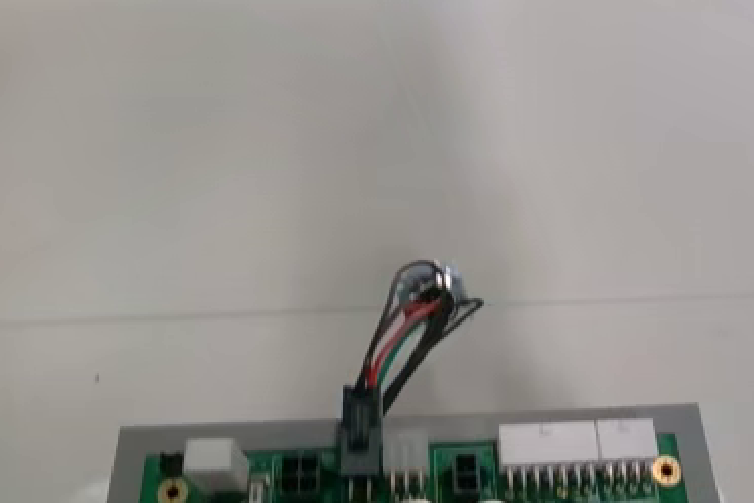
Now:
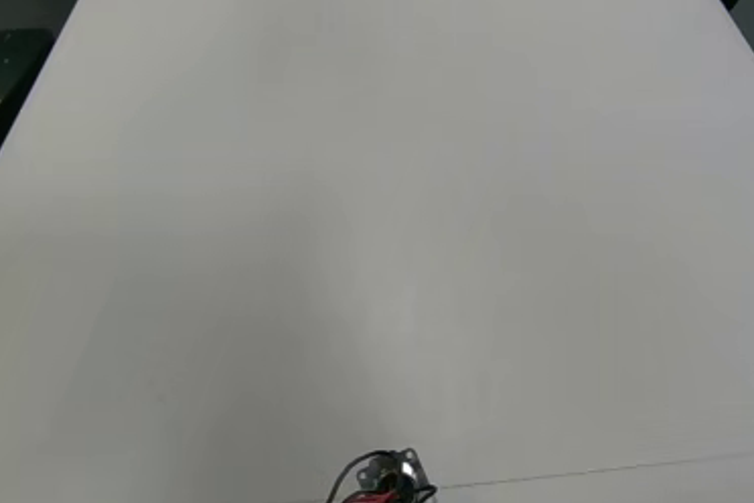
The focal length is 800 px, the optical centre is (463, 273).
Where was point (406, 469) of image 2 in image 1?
[447, 282]
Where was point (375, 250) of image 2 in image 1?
[403, 57]
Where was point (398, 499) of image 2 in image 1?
[442, 311]
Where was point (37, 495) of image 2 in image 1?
[48, 287]
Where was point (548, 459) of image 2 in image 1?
[582, 284]
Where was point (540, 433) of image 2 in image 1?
[574, 258]
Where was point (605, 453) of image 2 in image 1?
[640, 282]
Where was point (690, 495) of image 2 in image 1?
[724, 330]
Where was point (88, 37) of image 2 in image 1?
out of view
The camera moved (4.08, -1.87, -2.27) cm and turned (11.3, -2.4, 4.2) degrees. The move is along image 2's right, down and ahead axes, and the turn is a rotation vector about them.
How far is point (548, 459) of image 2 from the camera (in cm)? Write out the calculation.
Same point in image 1: (582, 284)
Lens distortion: small
Corrected for the turn = (582, 284) rotated by (-11.3, 2.4, -4.2) degrees = (626, 434)
Parallax in x = 626 - 548 = 78 px
Pixels from centre = 626 - 463 = 163 px
Depth = (focal length * move right - pixels from centre * move ahead) / parallax = (800 * 4.08 - 163 * (-2.27)) / 78 = (3264 - (-370.01)) / 78 = 3634.01 / 78 = 46.6 cm
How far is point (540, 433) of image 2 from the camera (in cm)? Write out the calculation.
Same point in image 1: (574, 258)
Lens distortion: small
Corrected for the turn = (574, 258) rotated by (-11.3, 2.4, -4.2) degrees = (615, 408)
Parallax in x = 615 - 540 = 75 px
Pixels from centre = 615 - 463 = 152 px
Depth = (focal length * move right - pixels from centre * move ahead) / parallax = (800 * 4.08 - 152 * (-2.27)) / 75 = (3264 - (-345.04)) / 75 = 3609.04 / 75 = 48.1 cm
